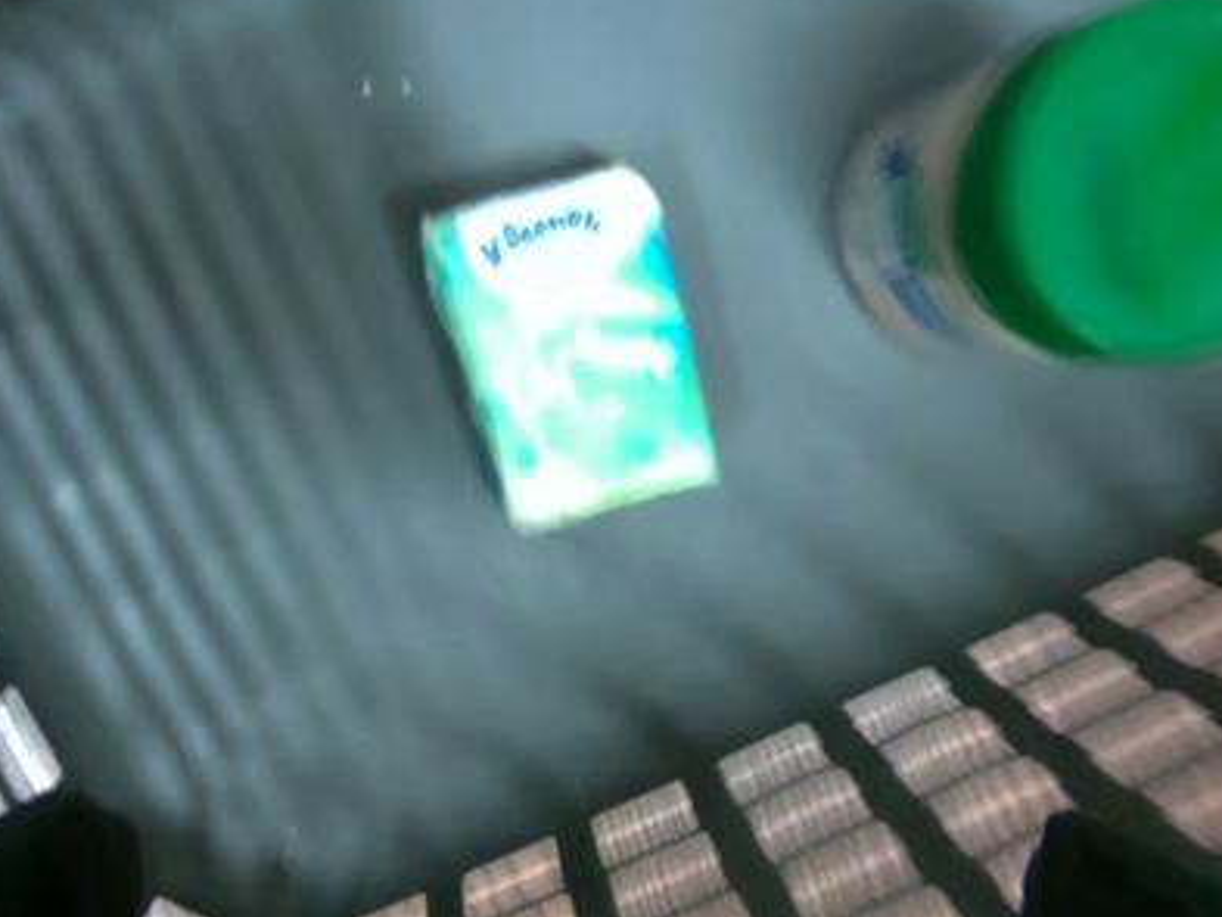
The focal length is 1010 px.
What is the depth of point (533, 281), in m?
0.228
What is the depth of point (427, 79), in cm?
24.3
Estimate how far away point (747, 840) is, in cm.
23.4
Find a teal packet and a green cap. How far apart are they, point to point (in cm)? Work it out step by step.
Teal packet: at (551, 271), depth ≈ 22.8 cm
Green cap: at (1152, 153), depth ≈ 18.0 cm
Offset in the image plane ≈ 11.0 cm
Depth offset = 22.8 - 18.0 = 4.8 cm
Distance = √(offset in the image plane² + depth offset²) = √(11.0² + 4.8²) = 12.0 cm
